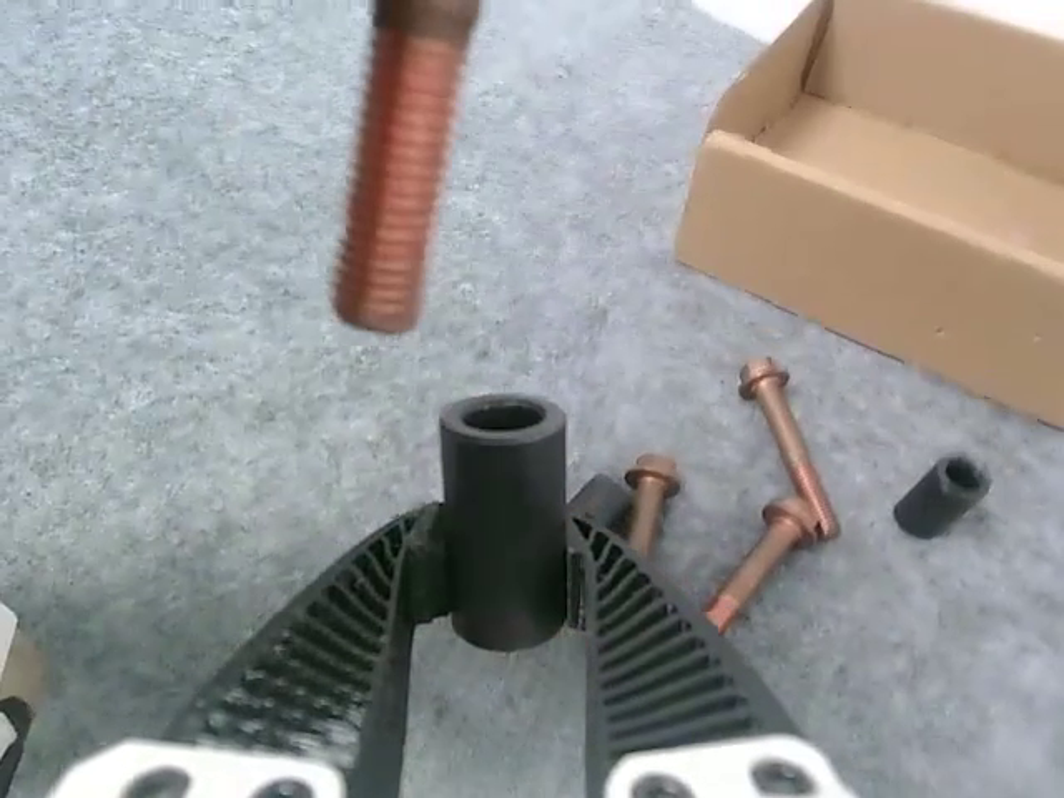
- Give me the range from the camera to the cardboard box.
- Roughly 16.0 inches
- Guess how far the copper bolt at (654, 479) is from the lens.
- Roughly 10.6 inches
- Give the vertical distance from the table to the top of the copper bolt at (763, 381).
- Roughly 0.6 inches
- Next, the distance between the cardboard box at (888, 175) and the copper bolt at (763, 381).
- Roughly 7.2 inches
